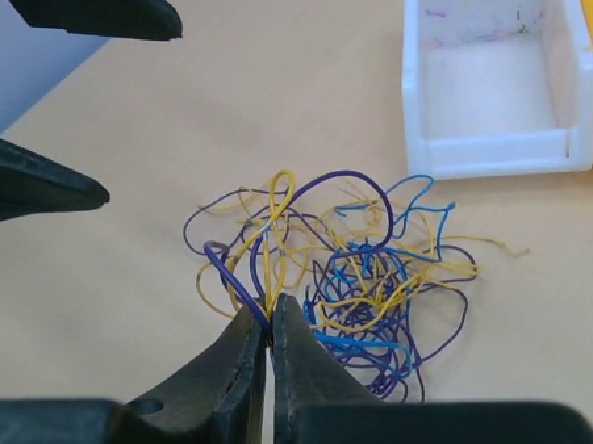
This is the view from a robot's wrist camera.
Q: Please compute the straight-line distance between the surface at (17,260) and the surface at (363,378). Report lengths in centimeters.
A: 34.2 cm
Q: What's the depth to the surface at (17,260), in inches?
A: 18.8 in
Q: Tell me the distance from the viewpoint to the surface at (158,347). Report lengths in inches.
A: 15.2 in
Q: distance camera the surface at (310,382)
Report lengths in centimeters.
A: 8.4 cm
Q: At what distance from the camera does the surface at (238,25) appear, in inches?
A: 23.3 in
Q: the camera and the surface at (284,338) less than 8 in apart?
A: yep
